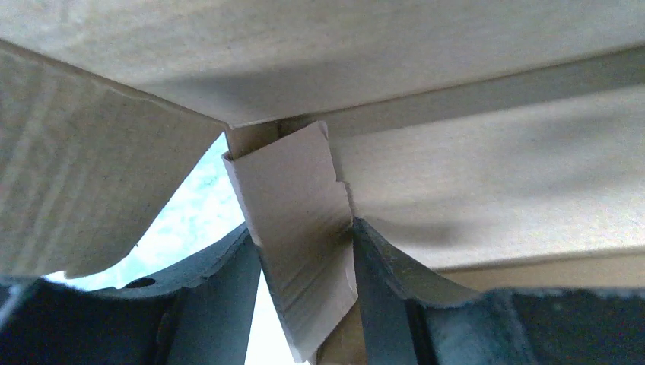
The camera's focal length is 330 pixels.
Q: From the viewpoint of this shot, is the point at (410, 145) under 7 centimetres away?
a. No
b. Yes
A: a
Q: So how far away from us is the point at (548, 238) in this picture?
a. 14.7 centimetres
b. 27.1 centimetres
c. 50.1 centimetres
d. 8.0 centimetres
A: a
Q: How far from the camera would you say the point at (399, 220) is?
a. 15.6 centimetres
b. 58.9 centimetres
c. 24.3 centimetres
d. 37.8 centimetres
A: a
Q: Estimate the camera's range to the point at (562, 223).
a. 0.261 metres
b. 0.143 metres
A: b
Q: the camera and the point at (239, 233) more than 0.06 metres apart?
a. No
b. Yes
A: b
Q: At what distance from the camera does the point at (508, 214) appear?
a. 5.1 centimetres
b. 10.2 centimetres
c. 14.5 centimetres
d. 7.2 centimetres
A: c
